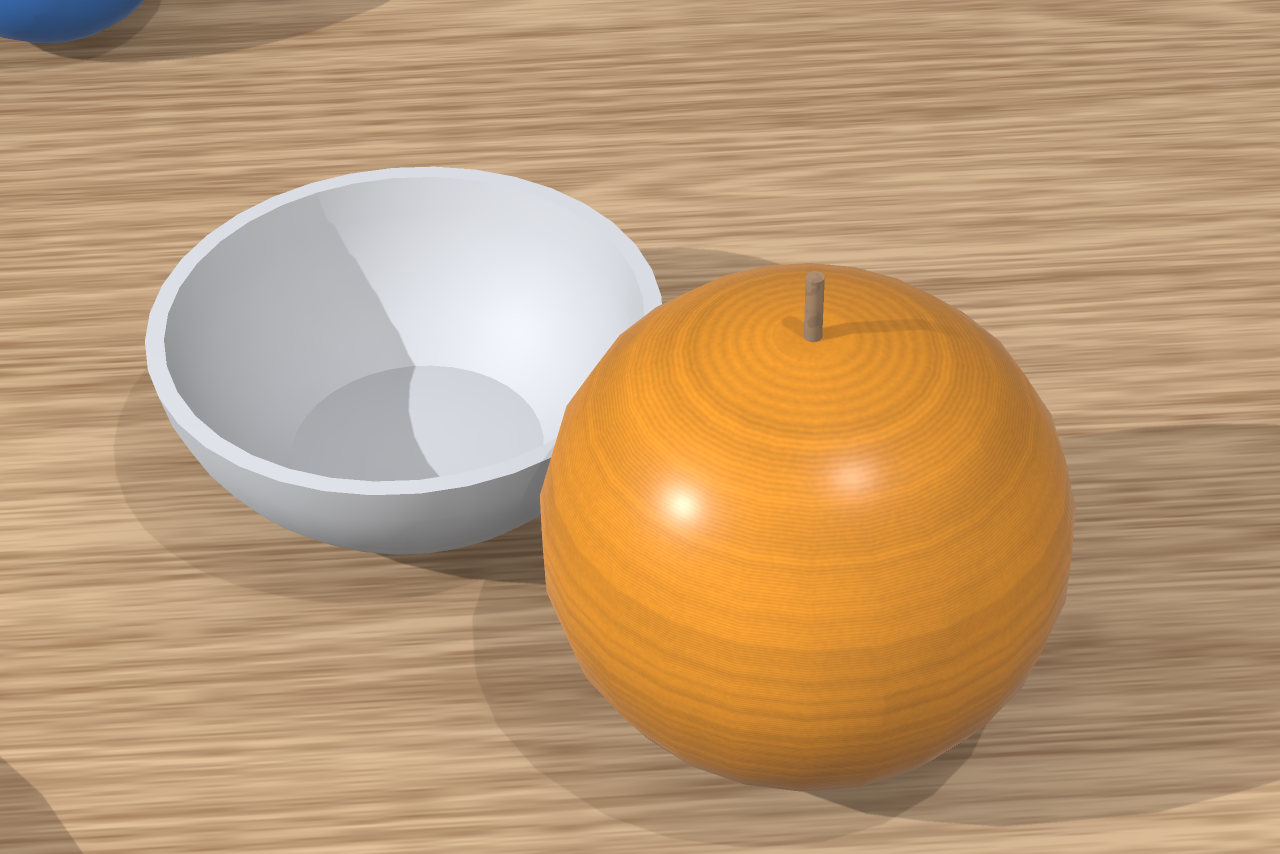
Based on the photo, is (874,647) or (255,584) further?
(255,584)

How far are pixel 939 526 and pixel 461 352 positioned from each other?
0.13 metres

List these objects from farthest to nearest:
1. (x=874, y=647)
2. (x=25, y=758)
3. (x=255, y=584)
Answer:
(x=255, y=584) > (x=25, y=758) > (x=874, y=647)

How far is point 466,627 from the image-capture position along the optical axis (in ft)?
1.32

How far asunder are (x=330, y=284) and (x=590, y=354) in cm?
4.8

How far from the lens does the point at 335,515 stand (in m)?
0.38

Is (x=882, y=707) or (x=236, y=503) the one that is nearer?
(x=882, y=707)

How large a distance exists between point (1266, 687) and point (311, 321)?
0.17 m

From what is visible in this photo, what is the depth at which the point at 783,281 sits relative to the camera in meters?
0.36

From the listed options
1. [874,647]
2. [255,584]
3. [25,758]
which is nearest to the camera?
[874,647]

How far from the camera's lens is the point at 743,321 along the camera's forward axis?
0.35 metres

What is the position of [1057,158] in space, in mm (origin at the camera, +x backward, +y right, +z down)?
(-493, 81, -52)

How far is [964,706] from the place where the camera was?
1.134 ft

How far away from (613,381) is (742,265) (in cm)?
12.2

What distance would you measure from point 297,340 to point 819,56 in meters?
0.14

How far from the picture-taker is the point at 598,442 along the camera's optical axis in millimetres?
347

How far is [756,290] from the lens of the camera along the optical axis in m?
0.35

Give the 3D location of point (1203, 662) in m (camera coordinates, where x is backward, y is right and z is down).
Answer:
(-0.394, 0.087, 0.036)

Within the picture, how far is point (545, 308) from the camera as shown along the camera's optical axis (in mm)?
438

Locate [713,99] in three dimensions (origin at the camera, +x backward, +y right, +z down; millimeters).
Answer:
(-510, 15, -65)

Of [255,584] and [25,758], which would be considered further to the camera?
[255,584]

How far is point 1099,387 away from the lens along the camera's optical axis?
1.452 feet

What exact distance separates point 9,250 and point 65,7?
0.06 metres
